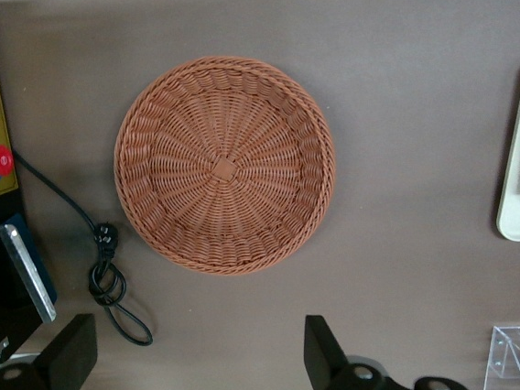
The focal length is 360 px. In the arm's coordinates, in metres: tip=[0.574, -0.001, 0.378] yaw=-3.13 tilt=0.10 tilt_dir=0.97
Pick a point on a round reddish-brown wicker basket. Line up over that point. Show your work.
Round reddish-brown wicker basket: pixel (225, 166)
Going straight down, the gripper lands at: (234, 181)
Error right in the picture ≈ -0.012 m
Error up in the picture ≈ 0.023 m
Picture right, in the arm's axes = (cos(yaw), sin(yaw)) = (cos(-3.13), sin(-3.13)) = (-1.000, -0.012)
Picture up, in the arm's axes = (-sin(yaw), cos(yaw)) = (0.012, -1.000)
Move = error right · picture right + error up · picture up = -0.012 · (-1.000, -0.012) + 0.023 · (0.012, -1.000) = (0.012, -0.023) m
Target = tip + move = (0.574, -0.001) + (0.012, -0.023) = (0.586, -0.024) m
Distance to move = √(0.012² + (-0.023)²) = 0.026 m
Already lined up (within 0.02 m)? 0.026 ≥ 0.02, so no
